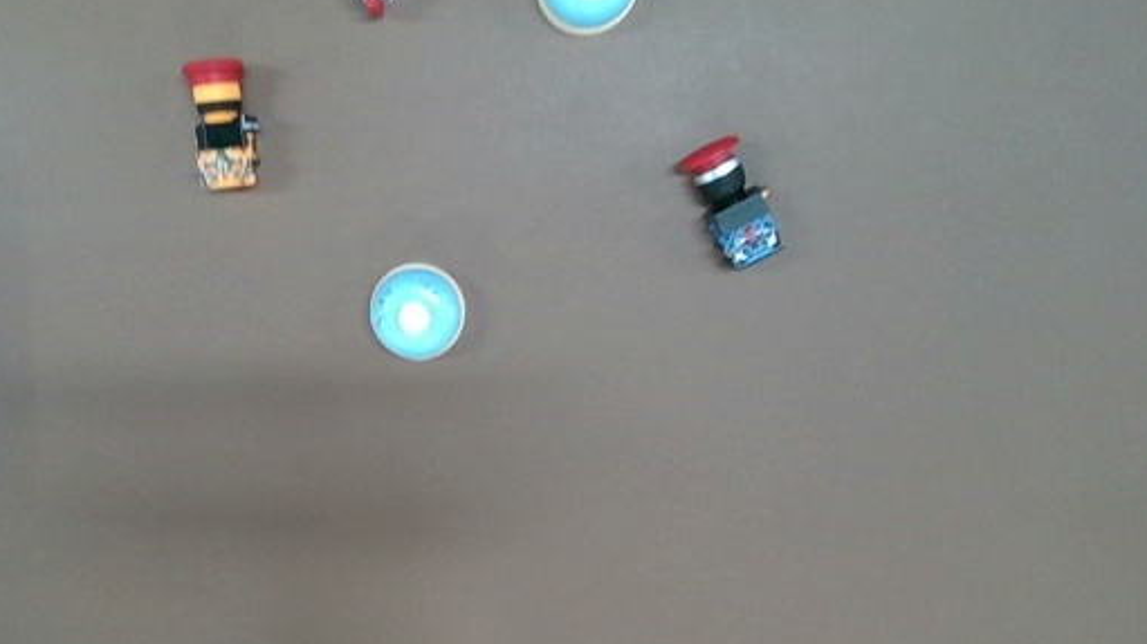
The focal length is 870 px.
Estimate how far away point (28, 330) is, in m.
0.607
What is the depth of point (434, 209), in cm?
57.1
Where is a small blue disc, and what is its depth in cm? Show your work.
Position in the image: (416, 313)
Edge pixels: (417, 263), (417, 360)
Size in the image = 360 - 263 = 97 px
Actual size ~ 6.2 cm
Distance from the camera = focal length * actual size / size in the image = 870 * 6.2 / 97 = 55.6 cm
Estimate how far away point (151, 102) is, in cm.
56.3
